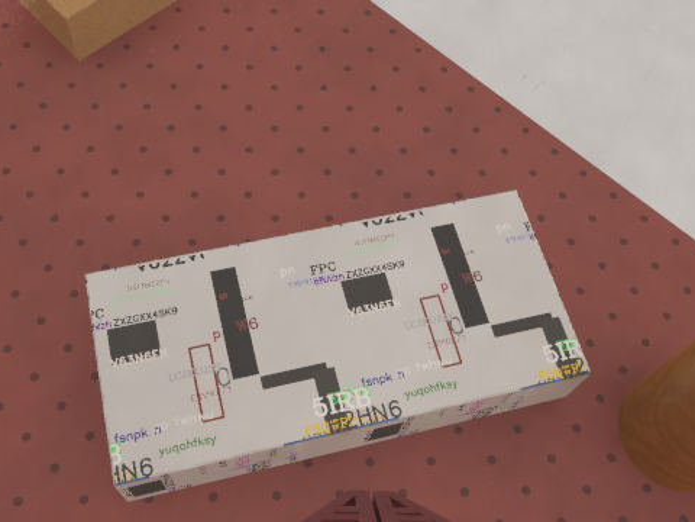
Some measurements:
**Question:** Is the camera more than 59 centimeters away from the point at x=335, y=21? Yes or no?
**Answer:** No.

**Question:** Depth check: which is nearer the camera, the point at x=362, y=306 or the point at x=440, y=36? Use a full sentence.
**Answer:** Comparing the point at x=362, y=306 and the point at x=440, y=36, the smaller distance from the camera belongs to the point at x=362, y=306.

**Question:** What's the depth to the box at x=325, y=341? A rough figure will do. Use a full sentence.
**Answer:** From the viewpoint of this photo, the box at x=325, y=341 is 34 centimeters away.

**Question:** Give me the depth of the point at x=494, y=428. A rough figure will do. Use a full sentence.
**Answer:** From the viewpoint of this photo, the point at x=494, y=428 is 37 centimeters away.

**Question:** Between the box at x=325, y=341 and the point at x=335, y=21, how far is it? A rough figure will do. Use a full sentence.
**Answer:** In the real scene, the point at x=335, y=21 and the box at x=325, y=341 are separated by 21 centimeters, point to point.

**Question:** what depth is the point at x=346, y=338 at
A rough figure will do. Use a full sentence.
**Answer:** Along the camera's viewing axis, the point at x=346, y=338 is 34 centimeters out.

